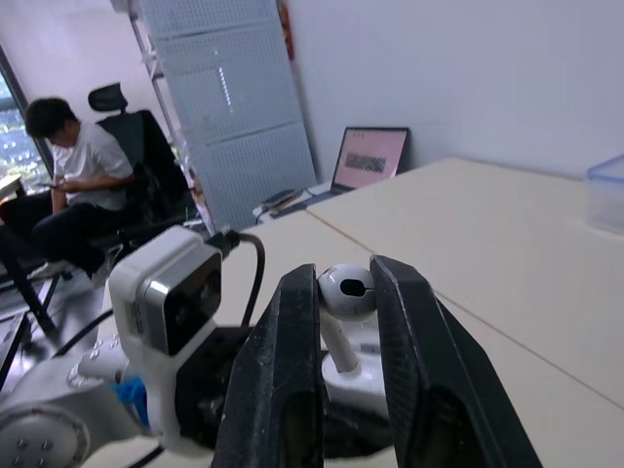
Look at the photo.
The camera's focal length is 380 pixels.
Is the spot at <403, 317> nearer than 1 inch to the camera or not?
no

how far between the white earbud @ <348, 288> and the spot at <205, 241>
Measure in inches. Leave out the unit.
4.5

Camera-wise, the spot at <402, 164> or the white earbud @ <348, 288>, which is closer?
white earbud @ <348, 288>

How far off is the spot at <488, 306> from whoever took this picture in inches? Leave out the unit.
15.7

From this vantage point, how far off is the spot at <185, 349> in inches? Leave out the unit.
7.1

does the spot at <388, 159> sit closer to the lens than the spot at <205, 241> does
no

